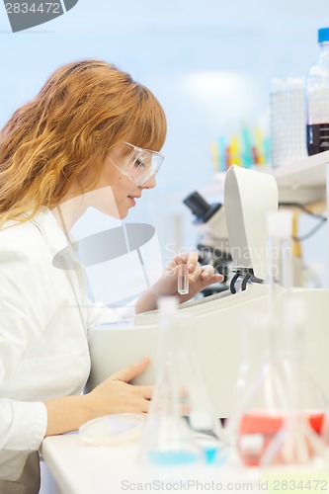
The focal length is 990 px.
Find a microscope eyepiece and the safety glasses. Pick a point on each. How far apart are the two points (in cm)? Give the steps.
Microscope eyepiece: pixel (201, 206), depth: about 239.7 cm
Safety glasses: pixel (138, 163), depth: about 150.9 cm
Offset across the image: about 13.1 cm
Depth offset = 239.7 - 150.9 = 88.8 cm
Distance = sqrt(offset across the image^2 + depth offset^2) = sqrt(13.1^2 + 88.8^2) = 89.8 cm
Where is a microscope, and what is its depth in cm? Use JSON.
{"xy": [210, 238], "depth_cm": 252.9}
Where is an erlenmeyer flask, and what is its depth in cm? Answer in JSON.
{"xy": [168, 404], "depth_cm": 105.8}
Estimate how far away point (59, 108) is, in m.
1.49
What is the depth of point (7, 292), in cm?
135.3
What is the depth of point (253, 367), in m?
1.01
